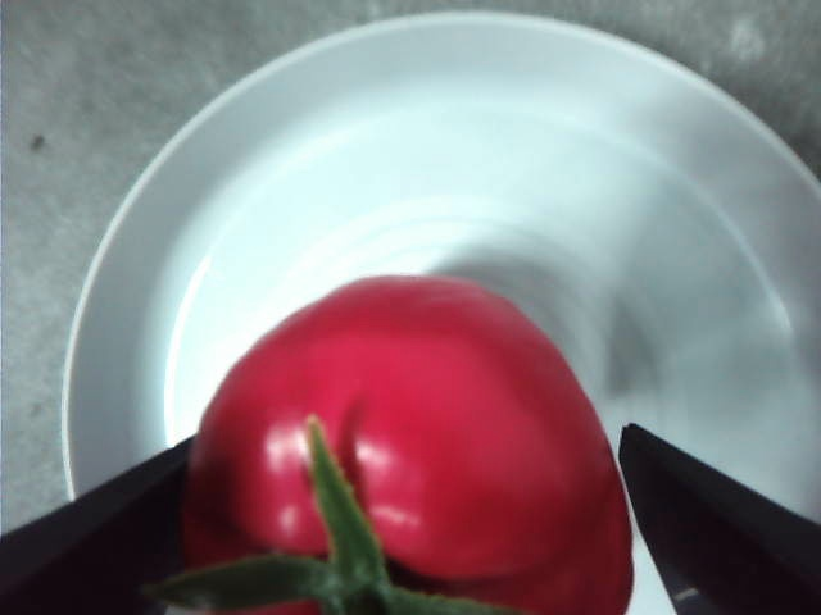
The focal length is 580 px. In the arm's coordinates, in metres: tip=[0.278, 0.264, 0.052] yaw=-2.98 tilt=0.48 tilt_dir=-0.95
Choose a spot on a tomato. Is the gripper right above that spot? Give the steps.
Tomato: pixel (411, 423)
Spot straight below the gripper: (425, 444)
Gap right in the image ~ 0.007 m, after correcting for the viewing angle (in raw pixels, the point is left of the landing spot)
Gap up in the image ~ 0.011 m
Image right, in the arm's axes = (cos(yaw), sin(yaw)) = (cos(-2.98), sin(-2.98)) = (-0.987, -0.161)
Image up, in the arm's axes = (-sin(yaw), cos(yaw)) = (0.161, -0.987)
Move = gap right * image right + gap up * image up = 0.007 * (-0.987, -0.161) + 0.011 * (0.161, -0.987) = (-0.005, -0.012) m
New position = tip + move = (0.278, 0.264) + (-0.005, -0.012) = (0.273, 0.252) m
Length of the move = sqrt((-0.005)**2 + (-0.012)**2) = 0.013 m
Lined up (within 0.02 m)? 0.013 < 0.02, so yes
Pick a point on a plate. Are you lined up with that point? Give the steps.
Plate: pixel (127, 320)
Spot straight below the gripper: (425, 444)
Gap right in the image ~ -0.082 m
Gap up in the image ~ 0.026 m
Image right, in the arm's axes = (cos(yaw), sin(yaw)) = (cos(-2.98), sin(-2.98)) = (-0.987, -0.161)
Image up, in the arm's axes = (-sin(yaw), cos(yaw)) = (0.161, -0.987)
Move = gap right * image right + gap up * image up = -0.082 * (-0.987, -0.161) + 0.026 * (0.161, -0.987) = (0.085, -0.012) m
New position = tip + move = (0.278, 0.264) + (0.085, -0.012) = (0.363, 0.252) m
Length of the move = sqrt(0.085**2 + (-0.012)**2) = 0.086 m
Lined up (within 0.02 m)? 0.086 >= 0.02, so no
